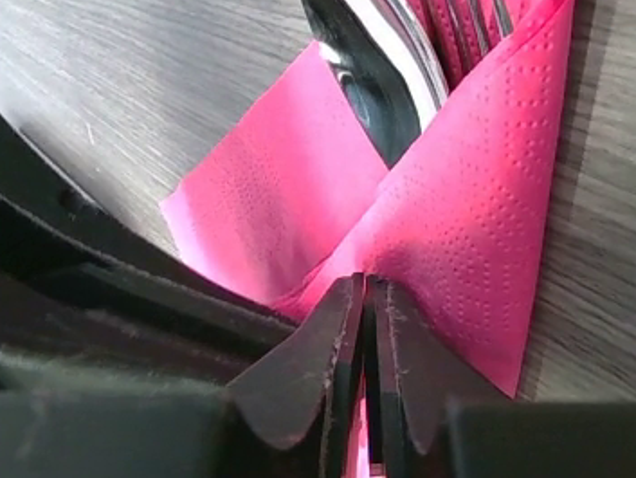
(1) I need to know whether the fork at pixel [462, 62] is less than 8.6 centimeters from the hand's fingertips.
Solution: yep
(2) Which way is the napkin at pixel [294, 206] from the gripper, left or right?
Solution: left
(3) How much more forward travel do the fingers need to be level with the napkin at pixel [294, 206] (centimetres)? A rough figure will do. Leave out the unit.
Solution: 3
